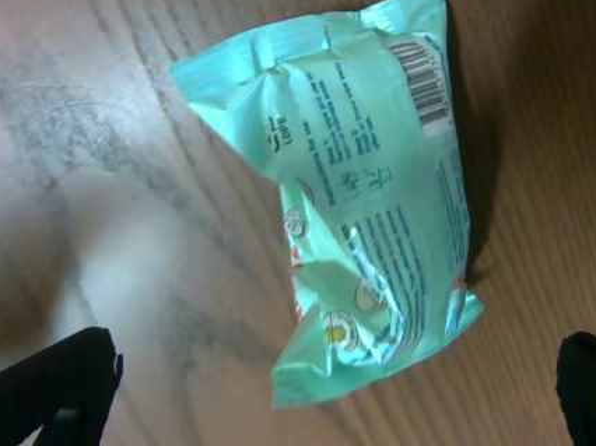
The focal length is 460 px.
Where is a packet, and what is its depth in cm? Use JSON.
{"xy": [319, 90], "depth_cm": 11.6}
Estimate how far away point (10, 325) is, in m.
0.177
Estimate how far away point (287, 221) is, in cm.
15.3
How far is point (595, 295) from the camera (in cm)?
18.5
